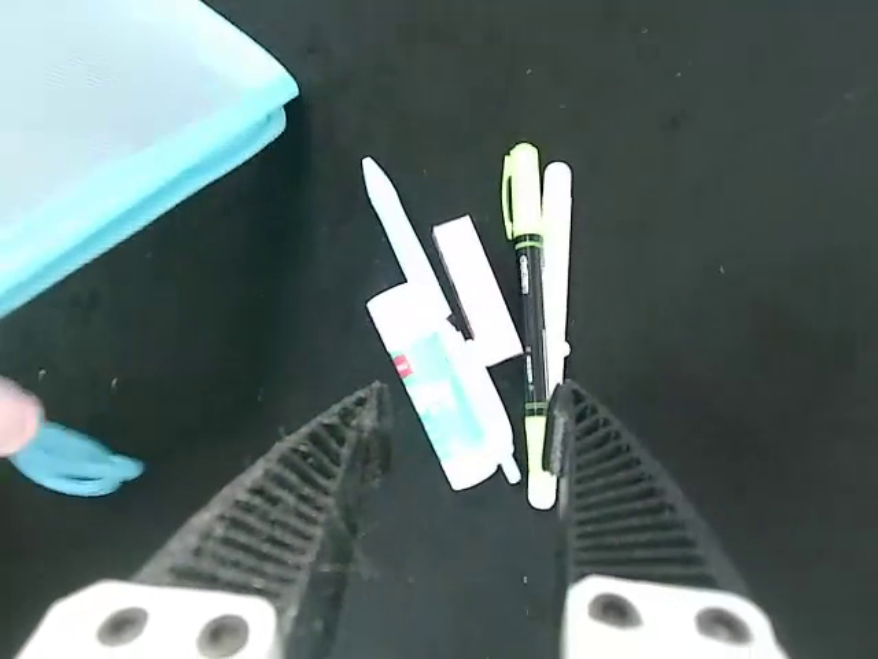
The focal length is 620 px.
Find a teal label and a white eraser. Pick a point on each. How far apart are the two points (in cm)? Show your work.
Teal label: pixel (436, 390), depth ≈ 25.9 cm
White eraser: pixel (475, 288), depth ≈ 26.7 cm
Difference in the image plane ≈ 4.6 cm
Depth difference = 26.7 - 25.9 = 0.8 cm
Straight-line distance = sqrt(difference in the image plane^2 + depth difference^2) = sqrt(4.6^2 + 0.8^2) = 4.7 cm
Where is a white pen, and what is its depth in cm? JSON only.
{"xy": [393, 227], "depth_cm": 27.0}
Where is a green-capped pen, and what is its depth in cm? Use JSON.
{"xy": [530, 302], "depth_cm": 26.5}
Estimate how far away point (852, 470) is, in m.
0.28
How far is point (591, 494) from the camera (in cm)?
9.7
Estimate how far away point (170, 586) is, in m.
0.08
